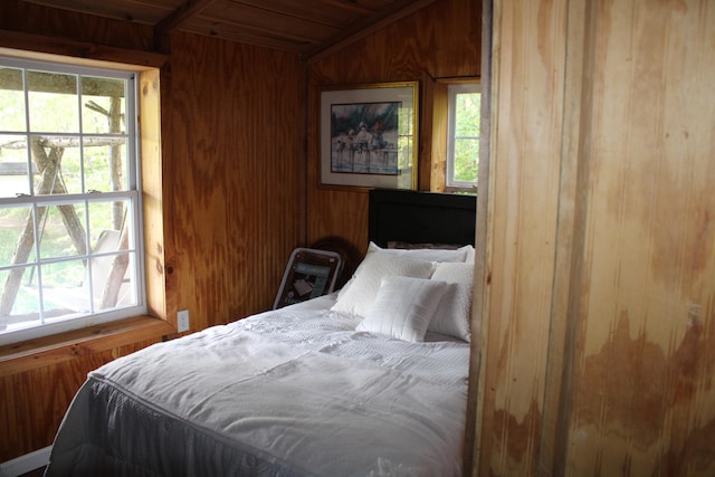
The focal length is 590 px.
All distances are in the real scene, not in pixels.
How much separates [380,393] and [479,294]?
1.28 m

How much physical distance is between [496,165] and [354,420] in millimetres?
1281

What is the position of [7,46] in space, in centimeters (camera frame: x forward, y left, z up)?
(271, 160, 88)

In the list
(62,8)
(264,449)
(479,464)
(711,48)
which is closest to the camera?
(711,48)

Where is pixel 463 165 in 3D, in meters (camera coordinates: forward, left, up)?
(3.77, -0.67, 0.46)

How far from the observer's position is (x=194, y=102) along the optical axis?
3592 mm

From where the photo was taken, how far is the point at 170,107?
11.3 ft

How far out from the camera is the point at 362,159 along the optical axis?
406 cm

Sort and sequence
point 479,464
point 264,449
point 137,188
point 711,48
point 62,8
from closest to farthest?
point 711,48, point 479,464, point 264,449, point 62,8, point 137,188

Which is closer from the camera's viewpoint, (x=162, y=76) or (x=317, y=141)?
(x=162, y=76)

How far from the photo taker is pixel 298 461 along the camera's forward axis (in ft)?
5.94

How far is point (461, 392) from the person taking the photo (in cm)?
225

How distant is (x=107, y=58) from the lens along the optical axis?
3.08 meters

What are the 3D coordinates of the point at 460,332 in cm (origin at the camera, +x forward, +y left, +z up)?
(289, -50, -46)

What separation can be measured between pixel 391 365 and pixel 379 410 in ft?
1.42

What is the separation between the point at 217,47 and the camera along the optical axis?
12.1 ft

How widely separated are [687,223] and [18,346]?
3.10m

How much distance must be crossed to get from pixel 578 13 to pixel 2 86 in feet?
9.54

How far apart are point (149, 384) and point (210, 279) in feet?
4.95

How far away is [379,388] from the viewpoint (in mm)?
2270

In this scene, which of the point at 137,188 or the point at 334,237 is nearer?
the point at 137,188

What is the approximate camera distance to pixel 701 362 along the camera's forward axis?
2.68 ft

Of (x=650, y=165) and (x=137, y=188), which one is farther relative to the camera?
(x=137, y=188)
